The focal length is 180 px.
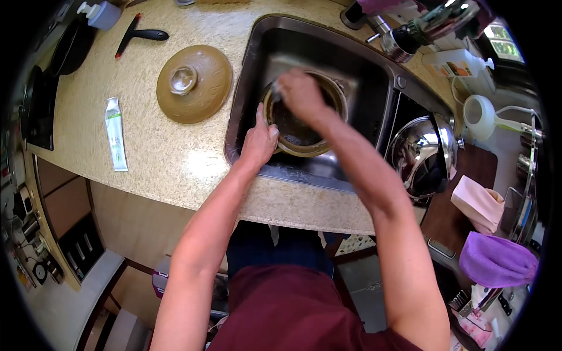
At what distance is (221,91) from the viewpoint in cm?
30.6

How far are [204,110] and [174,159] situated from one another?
5.36 inches

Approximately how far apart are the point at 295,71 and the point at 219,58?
0.518 feet

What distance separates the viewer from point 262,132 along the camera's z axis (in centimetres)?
37.5

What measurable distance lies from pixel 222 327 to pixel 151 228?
5.787 feet

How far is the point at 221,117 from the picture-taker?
0.343 metres

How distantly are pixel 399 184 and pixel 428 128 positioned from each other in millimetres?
299

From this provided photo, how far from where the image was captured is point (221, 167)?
0.382 meters

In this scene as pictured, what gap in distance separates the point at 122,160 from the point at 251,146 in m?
0.347

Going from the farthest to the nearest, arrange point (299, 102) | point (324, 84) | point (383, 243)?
point (324, 84)
point (299, 102)
point (383, 243)

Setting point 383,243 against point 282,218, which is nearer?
point 383,243

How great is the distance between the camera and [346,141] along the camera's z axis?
28.5cm

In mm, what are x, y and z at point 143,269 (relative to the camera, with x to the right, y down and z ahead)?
(-1623, 1091, 1591)

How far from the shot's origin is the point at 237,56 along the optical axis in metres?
0.299

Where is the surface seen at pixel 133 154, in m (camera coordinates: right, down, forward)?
(-0.357, -0.069, 0.350)

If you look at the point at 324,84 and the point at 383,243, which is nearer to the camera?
the point at 383,243

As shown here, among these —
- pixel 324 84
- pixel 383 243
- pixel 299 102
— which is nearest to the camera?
pixel 383 243

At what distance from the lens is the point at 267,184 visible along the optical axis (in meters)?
0.400

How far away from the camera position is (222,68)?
28.8cm

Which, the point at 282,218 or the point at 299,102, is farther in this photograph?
the point at 282,218

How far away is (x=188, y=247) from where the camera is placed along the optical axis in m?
0.238

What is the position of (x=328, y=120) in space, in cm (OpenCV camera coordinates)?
(9.7, -11.0, 30.7)

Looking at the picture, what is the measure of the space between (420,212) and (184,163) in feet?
2.408
